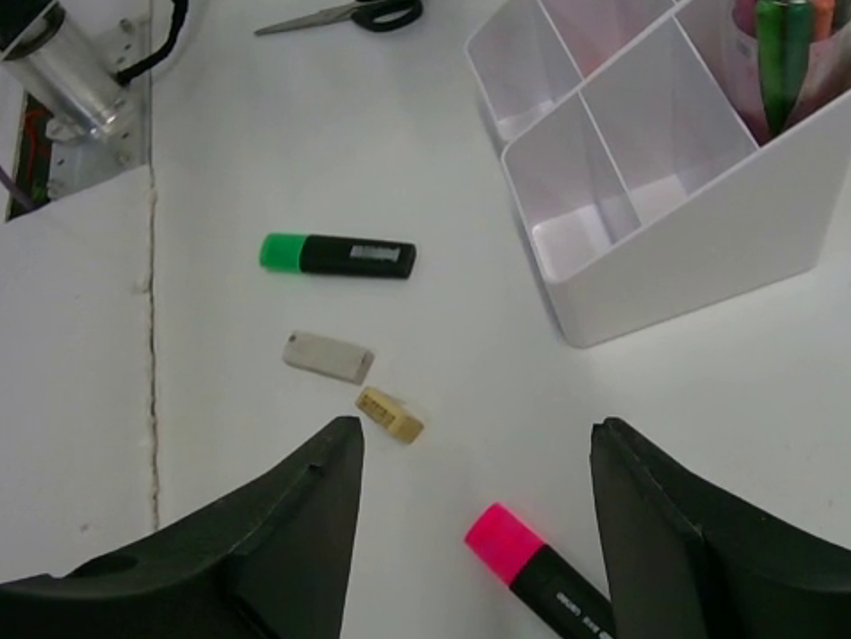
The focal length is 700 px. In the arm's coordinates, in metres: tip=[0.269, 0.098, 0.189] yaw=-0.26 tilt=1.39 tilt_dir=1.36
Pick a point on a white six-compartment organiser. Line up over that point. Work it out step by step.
White six-compartment organiser: pixel (648, 125)
Going straight down, the gripper lands at: (589, 597)
Error right in the image ≈ 0.058 m
Error up in the image ≈ 0.234 m
Image right, in the arm's axes = (cos(yaw), sin(yaw)) = (cos(-0.26), sin(-0.26)) = (0.966, -0.257)
Image up, in the arm's axes = (-sin(yaw), cos(yaw)) = (0.257, 0.966)
Move = error right × image right + error up × image up = 0.058 × (0.966, -0.257) + 0.234 × (0.257, 0.966) = (0.116, 0.211) m
Target = tip + move = (0.269, 0.098) + (0.116, 0.211) = (0.385, 0.309) m
Distance to move = √(0.116² + 0.211²) = 0.241 m
Lined up before the move (within 0.02 m)? 0.241 ≥ 0.02, so no
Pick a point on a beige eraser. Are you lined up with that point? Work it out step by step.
Beige eraser: pixel (385, 410)
Going straight down, the gripper lands at: (589, 597)
Error right in the image ≈ -0.099 m
Error up in the image ≈ 0.099 m
Image right, in the arm's axes = (cos(yaw), sin(yaw)) = (cos(-0.26), sin(-0.26)) = (0.966, -0.257)
Image up, in the arm's axes = (-sin(yaw), cos(yaw)) = (0.257, 0.966)
Move = error right × image right + error up × image up = -0.099 × (0.966, -0.257) + 0.099 × (0.257, 0.966) = (-0.070, 0.121) m
Target = tip + move = (0.269, 0.098) + (-0.070, 0.121) = (0.199, 0.219) m
Distance to move = √((-0.070)² + 0.121²) = 0.140 m
Lined up (within 0.02 m)? 0.140 ≥ 0.02, so no
